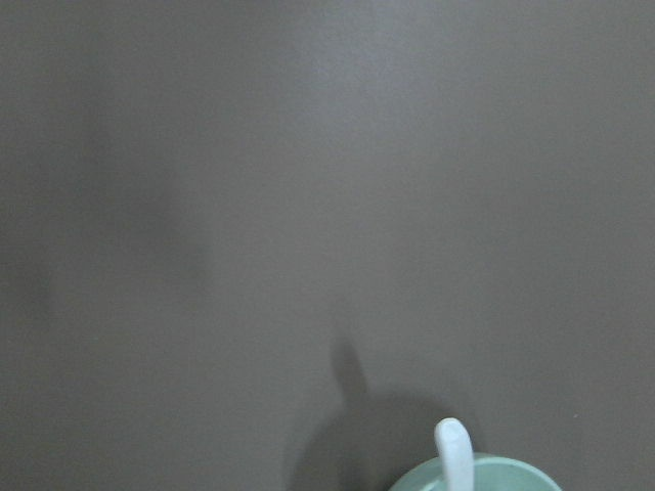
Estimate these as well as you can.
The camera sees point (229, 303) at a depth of 27 centimeters.
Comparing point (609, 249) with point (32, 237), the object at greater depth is point (609, 249).
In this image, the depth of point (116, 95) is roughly 25 centimeters.
